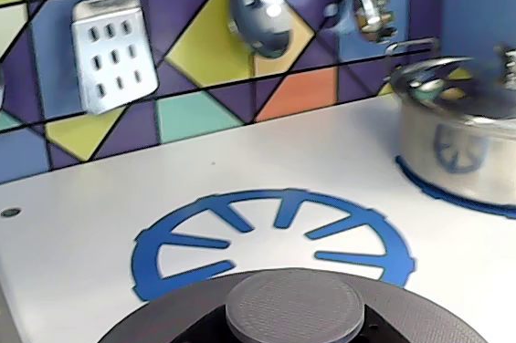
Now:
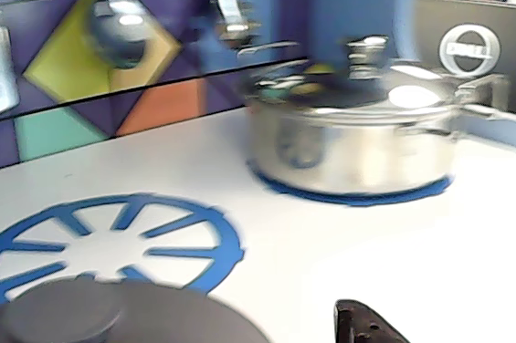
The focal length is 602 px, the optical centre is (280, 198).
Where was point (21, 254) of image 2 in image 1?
[183, 250]
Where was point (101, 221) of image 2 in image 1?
[260, 217]
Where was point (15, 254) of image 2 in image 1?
[176, 248]
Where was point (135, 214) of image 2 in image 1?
[294, 212]
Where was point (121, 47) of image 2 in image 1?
[268, 38]
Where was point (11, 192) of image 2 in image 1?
[156, 177]
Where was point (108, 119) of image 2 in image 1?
[247, 105]
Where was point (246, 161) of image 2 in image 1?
[393, 158]
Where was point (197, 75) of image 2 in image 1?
[333, 63]
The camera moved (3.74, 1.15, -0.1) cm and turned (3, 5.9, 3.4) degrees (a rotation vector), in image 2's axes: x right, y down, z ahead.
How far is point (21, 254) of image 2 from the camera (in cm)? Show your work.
Match in image 1: (183, 250)
Lens distortion: too large to triangulate
Estimated depth ≈ 20.3 cm
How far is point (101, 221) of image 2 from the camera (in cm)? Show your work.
Match in image 1: (260, 217)
Lens distortion: small
With the camera's turn undone = (260, 217) rotated by (-3, -5.9, -3.4) degrees = (199, 252)
Parallax in x = 199 − 101 = 98 px
Pixels from centre = 199 − 280 = -81 px
Depth = (focal length × move right − pixels from centre × move ahead) / parallax = (602 × 3.74 − (-81) × (-0.1)) / 98 = (2251.48 − 8.1) / 98 = 2243.38 / 98 = 22.9 cm
